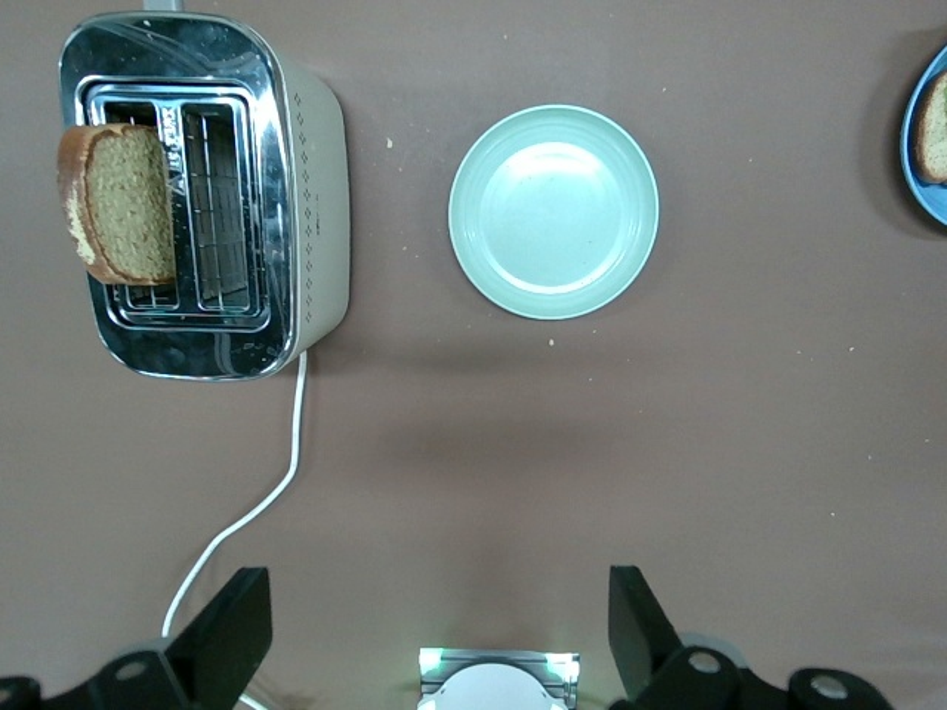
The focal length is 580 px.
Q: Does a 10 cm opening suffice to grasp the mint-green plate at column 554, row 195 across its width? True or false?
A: false
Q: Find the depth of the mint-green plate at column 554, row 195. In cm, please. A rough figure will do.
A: Estimated at 56 cm.
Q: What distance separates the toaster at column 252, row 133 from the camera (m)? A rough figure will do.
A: Estimated at 0.38 m.
